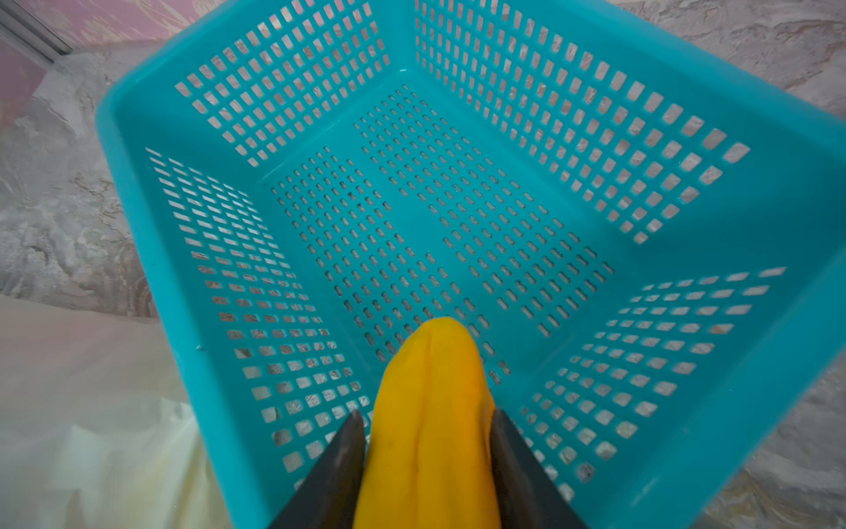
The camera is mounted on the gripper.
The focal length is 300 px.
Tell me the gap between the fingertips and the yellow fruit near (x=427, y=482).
I estimate 2.1 cm.
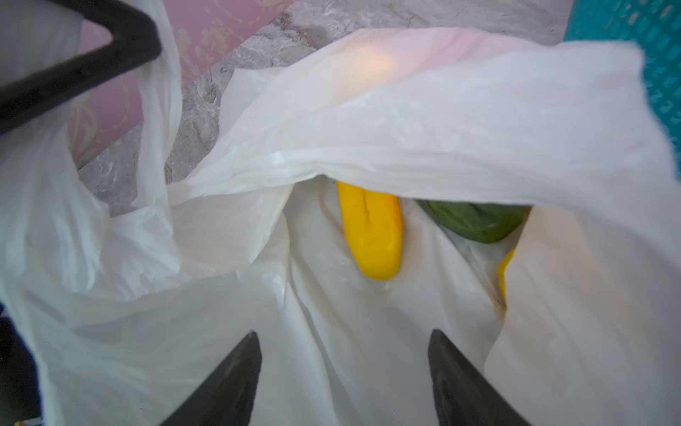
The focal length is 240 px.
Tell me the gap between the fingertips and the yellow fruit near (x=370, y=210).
I estimate 10.4 cm.
